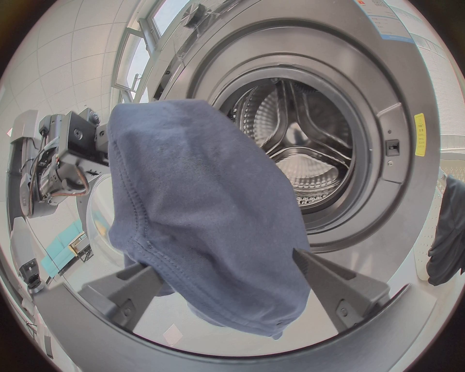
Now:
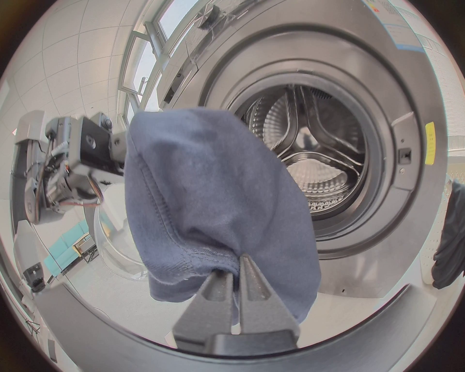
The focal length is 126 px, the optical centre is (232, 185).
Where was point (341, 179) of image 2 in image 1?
[333, 175]
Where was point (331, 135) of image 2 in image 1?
[321, 130]
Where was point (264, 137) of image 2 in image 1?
[255, 133]
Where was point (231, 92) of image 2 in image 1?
[217, 87]
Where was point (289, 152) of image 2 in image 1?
[280, 148]
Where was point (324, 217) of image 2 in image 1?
[313, 210]
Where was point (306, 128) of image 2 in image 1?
[296, 123]
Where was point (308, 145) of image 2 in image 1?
[299, 141]
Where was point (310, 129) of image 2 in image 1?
[299, 124]
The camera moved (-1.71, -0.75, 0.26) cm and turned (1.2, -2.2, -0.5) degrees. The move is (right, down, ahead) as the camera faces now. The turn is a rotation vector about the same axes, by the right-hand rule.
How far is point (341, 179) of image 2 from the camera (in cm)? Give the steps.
Same point in image 1: (333, 175)
Lens distortion: too large to triangulate
Depth by eye ≈ 37.9 cm
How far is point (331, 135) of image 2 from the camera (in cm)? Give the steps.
Same point in image 1: (321, 130)
Lens distortion: too large to triangulate
Depth by eye ≈ 32.9 cm
